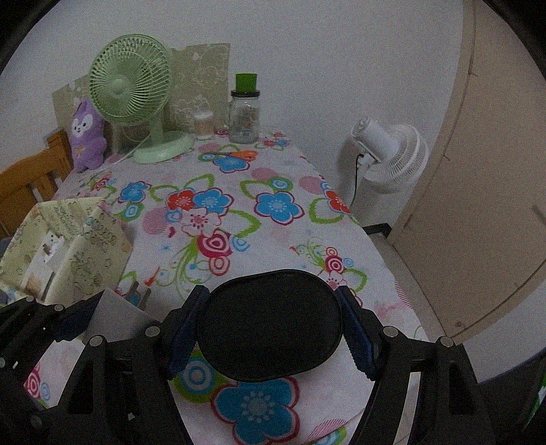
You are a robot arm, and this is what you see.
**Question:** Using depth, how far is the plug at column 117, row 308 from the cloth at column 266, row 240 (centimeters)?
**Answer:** Approx. 21.6 cm.

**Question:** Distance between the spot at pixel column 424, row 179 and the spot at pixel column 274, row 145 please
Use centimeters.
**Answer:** Approx. 95.0 cm.

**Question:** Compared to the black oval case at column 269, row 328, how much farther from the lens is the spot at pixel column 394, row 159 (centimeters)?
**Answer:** Approx. 48.2 cm.

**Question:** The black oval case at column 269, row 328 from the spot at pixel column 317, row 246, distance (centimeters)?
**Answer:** Approx. 21.1 cm.

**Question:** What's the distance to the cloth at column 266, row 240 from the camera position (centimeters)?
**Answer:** Approx. 29.2 cm.

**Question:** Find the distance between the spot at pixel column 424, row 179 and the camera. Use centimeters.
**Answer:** Approx. 92.3 cm.

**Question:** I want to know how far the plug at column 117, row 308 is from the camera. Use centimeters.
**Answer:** Approx. 9.8 cm.

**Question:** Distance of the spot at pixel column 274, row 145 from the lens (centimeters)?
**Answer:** Approx. 51.2 cm.

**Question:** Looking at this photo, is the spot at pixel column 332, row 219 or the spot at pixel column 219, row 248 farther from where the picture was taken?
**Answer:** The spot at pixel column 332, row 219.

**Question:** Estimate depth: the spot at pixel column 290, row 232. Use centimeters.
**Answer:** Approx. 30.4 cm.

